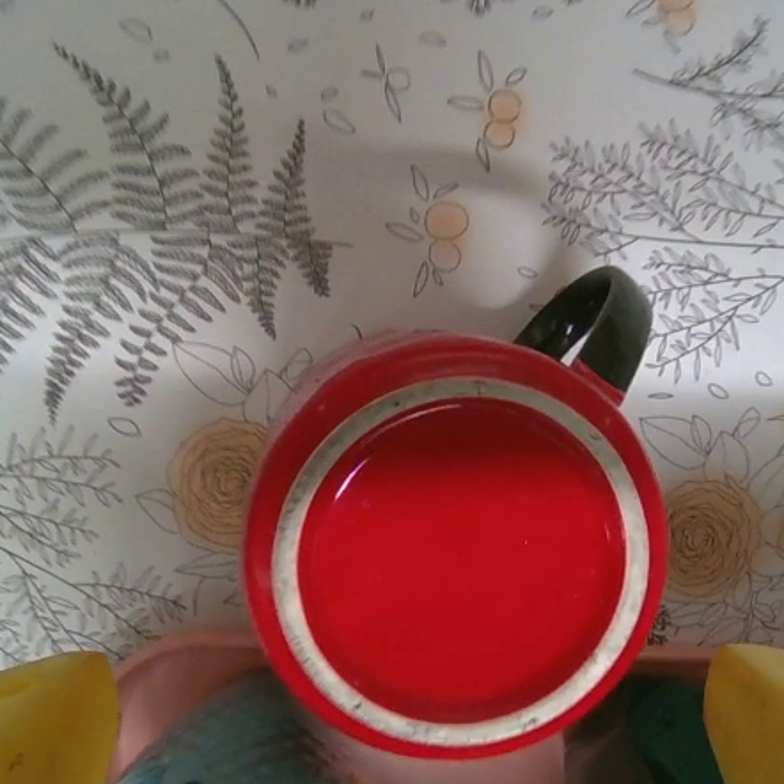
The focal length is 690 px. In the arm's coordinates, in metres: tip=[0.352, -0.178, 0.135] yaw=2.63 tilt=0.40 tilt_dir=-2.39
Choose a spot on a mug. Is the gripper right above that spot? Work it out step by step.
Mug: at (454, 541)
Where the gripper would land: (386, 602)
Error right in the picture ≈ 0.012 m
Error up in the picture ≈ 0.010 m
Picture right, in the arm's axes = (cos(yaw), sin(yaw)) = (cos(2.63), sin(2.63)) = (-0.872, 0.490)
Picture up, in the arm's axes = (-sin(yaw), cos(yaw)) = (-0.490, -0.872)
Move = error right × picture right + error up × picture up = 0.012 × (-0.872, 0.490) + 0.010 × (-0.490, -0.872) = (-0.015, -0.003) m
Goal = tip + move = (0.352, -0.178) + (-0.015, -0.003) = (0.337, -0.181) m
Distance to move = √((-0.015)² + (-0.003)²) = 0.015 m
Lined up (within 0.02 m)? 0.015 < 0.02, so yes
